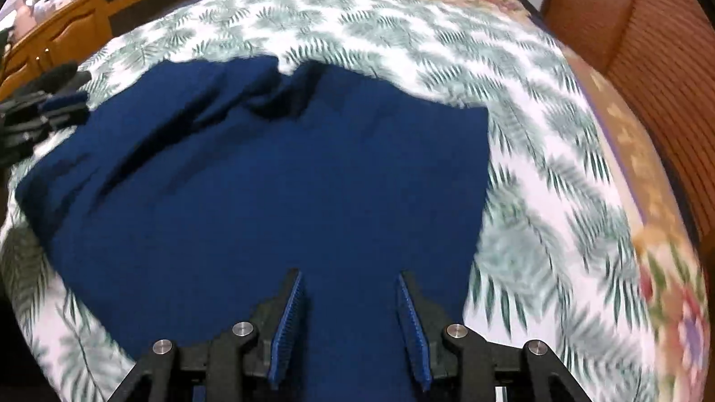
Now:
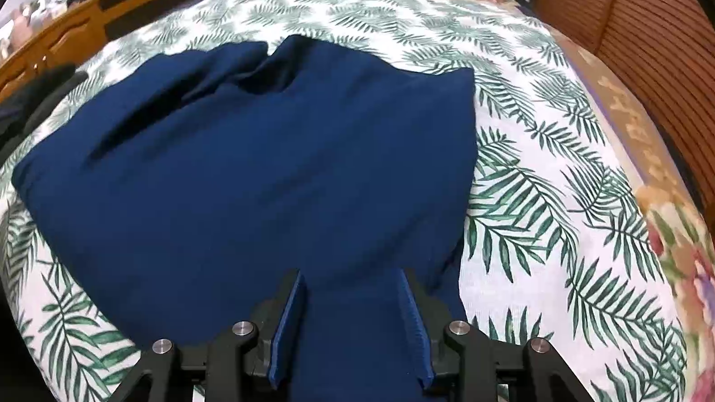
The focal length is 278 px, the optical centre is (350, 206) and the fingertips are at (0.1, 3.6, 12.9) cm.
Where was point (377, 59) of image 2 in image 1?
[391, 87]
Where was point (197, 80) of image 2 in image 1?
[206, 103]
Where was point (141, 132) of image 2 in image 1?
[152, 157]
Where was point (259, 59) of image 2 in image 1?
[271, 82]
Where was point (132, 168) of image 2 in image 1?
[145, 191]
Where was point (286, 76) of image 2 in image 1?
[300, 104]
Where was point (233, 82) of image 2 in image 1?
[245, 107]
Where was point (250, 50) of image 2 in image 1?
[261, 71]
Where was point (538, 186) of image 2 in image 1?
[541, 231]
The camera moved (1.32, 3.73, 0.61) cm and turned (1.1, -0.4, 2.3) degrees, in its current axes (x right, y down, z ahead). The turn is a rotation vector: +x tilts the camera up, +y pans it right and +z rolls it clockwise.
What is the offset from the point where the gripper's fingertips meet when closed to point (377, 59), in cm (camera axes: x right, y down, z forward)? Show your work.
In image 1: (391, 87)
Lens distortion: too large to triangulate
Estimated depth ≈ 26.9 cm
Right of the camera ≈ 2.9 cm
Down from the camera ≈ -15.9 cm
From the fingertips = (right, down, depth) - fingertips = (2.9, -15.9, 26.9) - (0.1, 3.6, 12.9) = (2.8, -19.5, 14.0) cm
Would closing now pinch that exact spot? no
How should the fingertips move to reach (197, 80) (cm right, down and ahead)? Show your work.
In image 1: (206, 103)
Lens distortion: too large to triangulate
Estimated depth ≈ 23.0 cm
Right of the camera ≈ -15.6 cm
Down from the camera ≈ -12.8 cm
From the fingertips = (right, down, depth) - fingertips = (-15.6, -12.8, 23.0) - (0.1, 3.6, 12.9) = (-15.7, -16.4, 10.1) cm
Would closing now pinch that exact spot? no
